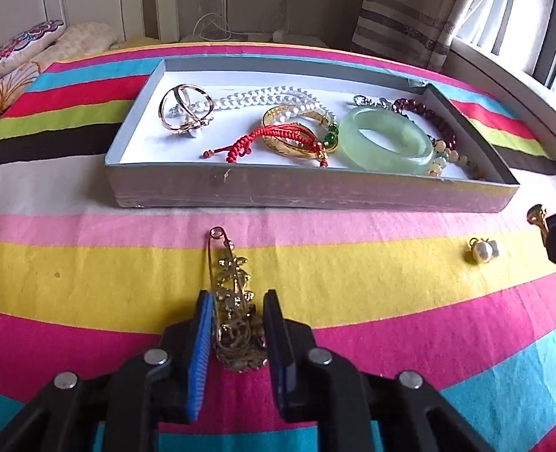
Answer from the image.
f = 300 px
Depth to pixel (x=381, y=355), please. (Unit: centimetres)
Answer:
approx. 12.3 cm
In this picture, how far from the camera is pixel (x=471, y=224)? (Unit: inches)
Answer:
approx. 7.4 in
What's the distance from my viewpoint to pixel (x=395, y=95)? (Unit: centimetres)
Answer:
approx. 28.9 cm
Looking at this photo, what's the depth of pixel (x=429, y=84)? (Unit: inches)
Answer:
approx. 11.1 in
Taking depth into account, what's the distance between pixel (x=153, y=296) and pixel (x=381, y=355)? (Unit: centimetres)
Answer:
approx. 10.9 cm
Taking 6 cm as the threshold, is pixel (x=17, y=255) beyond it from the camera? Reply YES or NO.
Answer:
YES
